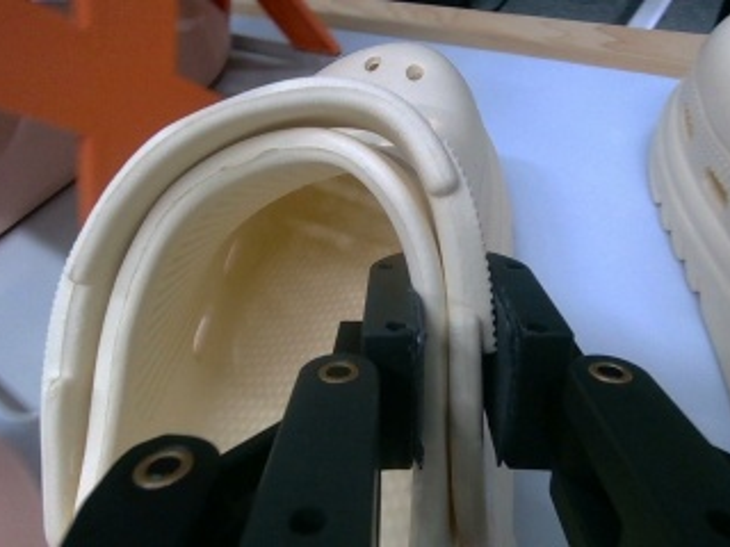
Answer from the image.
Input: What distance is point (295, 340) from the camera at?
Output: Point (295, 340) is at a depth of 0.155 m.
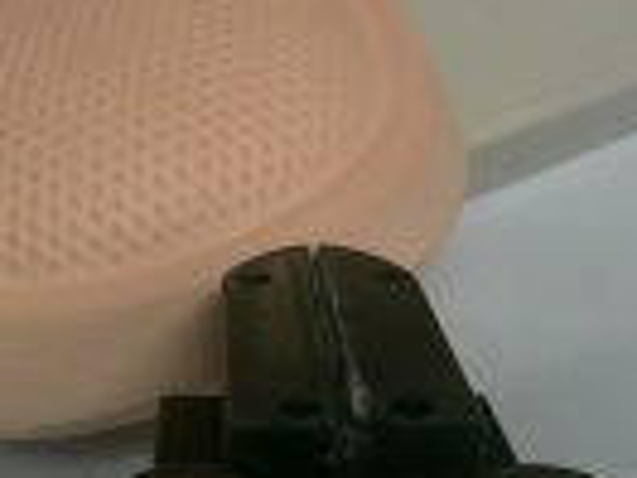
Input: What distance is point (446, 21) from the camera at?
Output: Point (446, 21) is at a depth of 0.186 m.
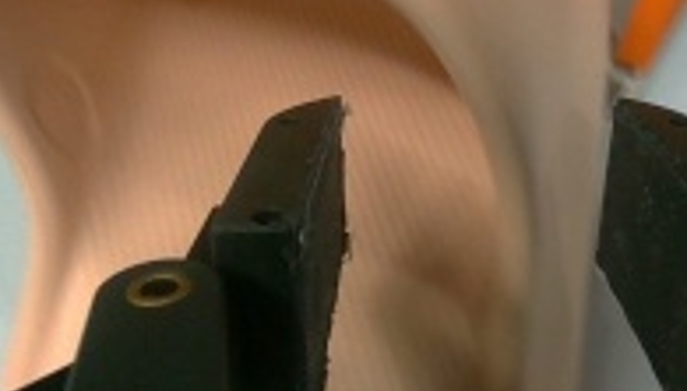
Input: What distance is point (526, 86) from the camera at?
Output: Point (526, 86) is at a depth of 0.113 m.
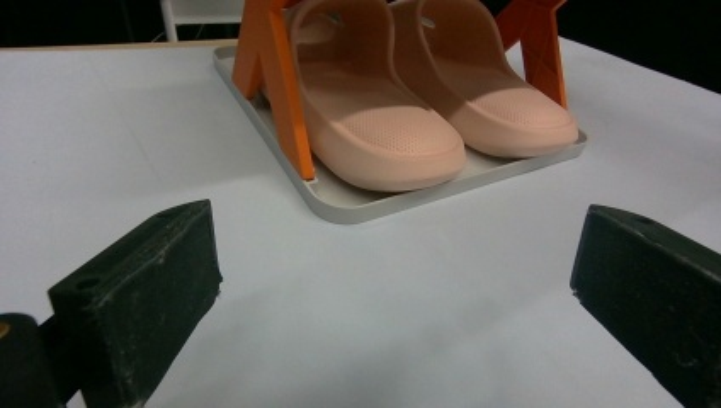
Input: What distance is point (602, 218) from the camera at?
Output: Point (602, 218) is at a depth of 0.085 m.
